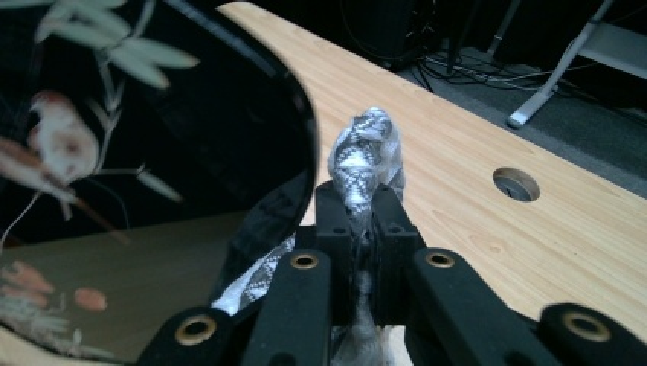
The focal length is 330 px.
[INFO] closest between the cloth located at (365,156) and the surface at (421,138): the cloth located at (365,156)
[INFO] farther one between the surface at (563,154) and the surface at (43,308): the surface at (563,154)
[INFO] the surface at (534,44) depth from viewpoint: 177 cm
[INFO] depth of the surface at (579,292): 28 cm
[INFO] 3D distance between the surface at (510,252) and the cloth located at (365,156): 27 cm
